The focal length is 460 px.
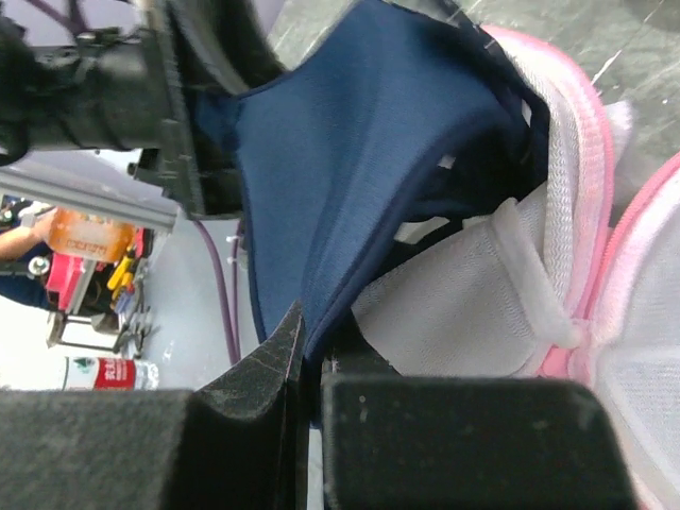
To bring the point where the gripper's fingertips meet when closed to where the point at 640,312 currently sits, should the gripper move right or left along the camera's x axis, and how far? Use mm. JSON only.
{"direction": "right", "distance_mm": 119}

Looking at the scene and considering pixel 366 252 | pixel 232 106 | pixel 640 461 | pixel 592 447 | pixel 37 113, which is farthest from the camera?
pixel 37 113

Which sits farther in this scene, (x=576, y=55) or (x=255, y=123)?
(x=576, y=55)

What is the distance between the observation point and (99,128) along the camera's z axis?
0.796ft

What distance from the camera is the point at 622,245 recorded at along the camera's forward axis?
0.581 feet

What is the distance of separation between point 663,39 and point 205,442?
30.2 cm

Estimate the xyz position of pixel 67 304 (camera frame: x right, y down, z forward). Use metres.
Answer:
(-0.782, 0.142, 1.319)

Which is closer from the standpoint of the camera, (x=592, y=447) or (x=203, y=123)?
(x=592, y=447)

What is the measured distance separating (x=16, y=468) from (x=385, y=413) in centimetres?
2.5

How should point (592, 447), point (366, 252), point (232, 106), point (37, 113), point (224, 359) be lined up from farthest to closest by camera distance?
point (224, 359) → point (37, 113) → point (232, 106) → point (366, 252) → point (592, 447)

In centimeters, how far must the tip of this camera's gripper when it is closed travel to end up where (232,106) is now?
10.8

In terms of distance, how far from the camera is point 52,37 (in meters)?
0.56

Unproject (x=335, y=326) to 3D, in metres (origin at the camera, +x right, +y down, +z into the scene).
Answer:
(-0.001, 0.017, 0.108)

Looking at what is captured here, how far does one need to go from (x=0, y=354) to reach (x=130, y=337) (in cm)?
258.1

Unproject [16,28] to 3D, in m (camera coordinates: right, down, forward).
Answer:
(-0.148, -0.104, 0.209)

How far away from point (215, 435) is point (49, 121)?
0.850ft

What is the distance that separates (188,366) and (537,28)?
21.80 inches

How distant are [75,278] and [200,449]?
4.786ft

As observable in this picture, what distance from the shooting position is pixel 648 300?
0.17 m

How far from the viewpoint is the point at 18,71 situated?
0.21 m

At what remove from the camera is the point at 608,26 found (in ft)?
0.87

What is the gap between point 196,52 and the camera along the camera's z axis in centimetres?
19.4

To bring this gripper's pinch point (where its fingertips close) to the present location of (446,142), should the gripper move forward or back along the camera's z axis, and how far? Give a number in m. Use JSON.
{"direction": "back", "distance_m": 0.042}

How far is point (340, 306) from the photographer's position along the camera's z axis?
4.14 inches

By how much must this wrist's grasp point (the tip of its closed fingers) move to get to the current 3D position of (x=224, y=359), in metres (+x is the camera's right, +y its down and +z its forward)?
(-0.131, 0.105, 0.395)

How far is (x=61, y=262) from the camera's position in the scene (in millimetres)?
1284

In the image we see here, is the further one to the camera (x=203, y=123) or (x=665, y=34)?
(x=665, y=34)
